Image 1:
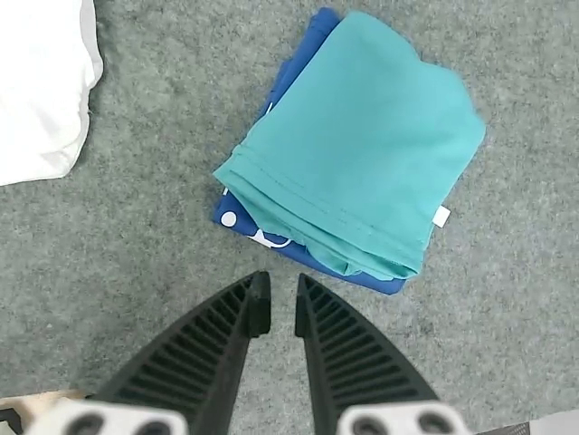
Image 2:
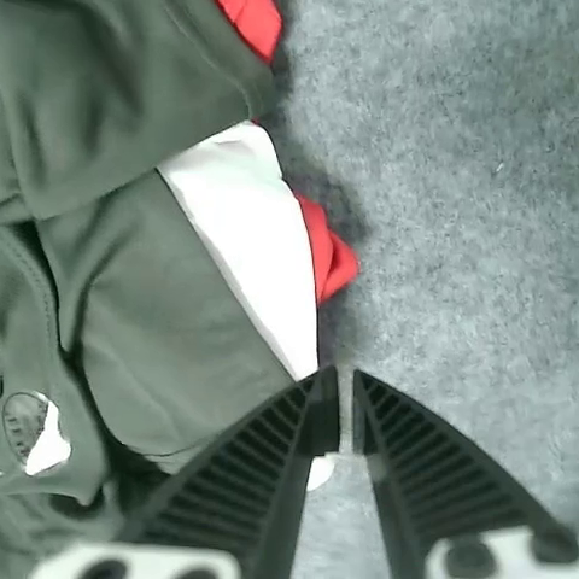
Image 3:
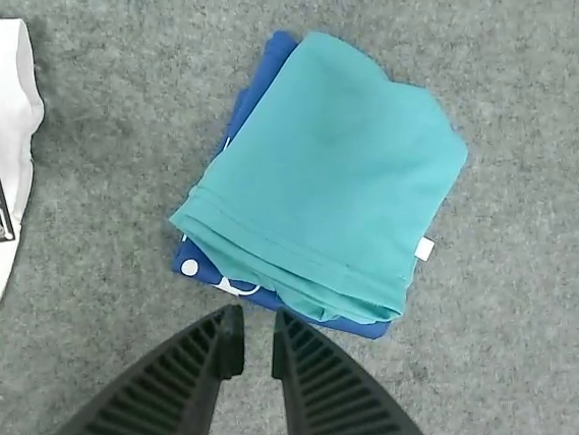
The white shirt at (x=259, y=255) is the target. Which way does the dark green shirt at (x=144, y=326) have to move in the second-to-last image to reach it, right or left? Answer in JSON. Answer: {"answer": "right"}
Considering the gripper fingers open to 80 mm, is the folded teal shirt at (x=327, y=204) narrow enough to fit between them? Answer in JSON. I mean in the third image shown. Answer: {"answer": false}
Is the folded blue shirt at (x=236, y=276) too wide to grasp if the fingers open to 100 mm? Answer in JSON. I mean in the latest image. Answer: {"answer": true}
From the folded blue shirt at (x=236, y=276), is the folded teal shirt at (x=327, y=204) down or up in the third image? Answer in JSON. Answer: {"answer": "up"}
